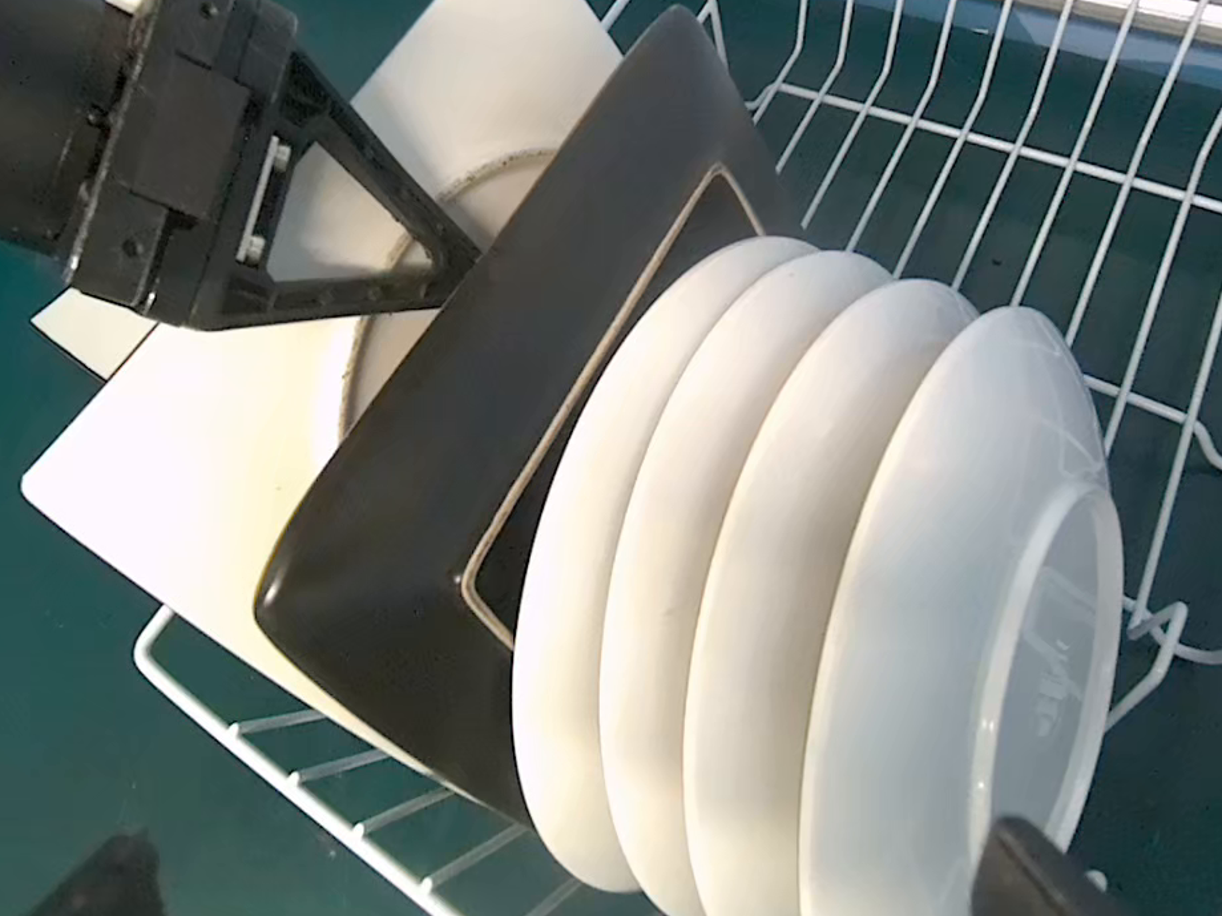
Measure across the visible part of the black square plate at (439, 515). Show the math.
Actual span ~ 20.3 cm
Edges: (379, 735), (700, 27)
Span in the image = sqrt((700 - 379)**2 + (735 - 27)**2) = 777 px
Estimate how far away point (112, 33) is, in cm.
18.1
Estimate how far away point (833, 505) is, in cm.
21.1
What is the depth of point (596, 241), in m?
0.235
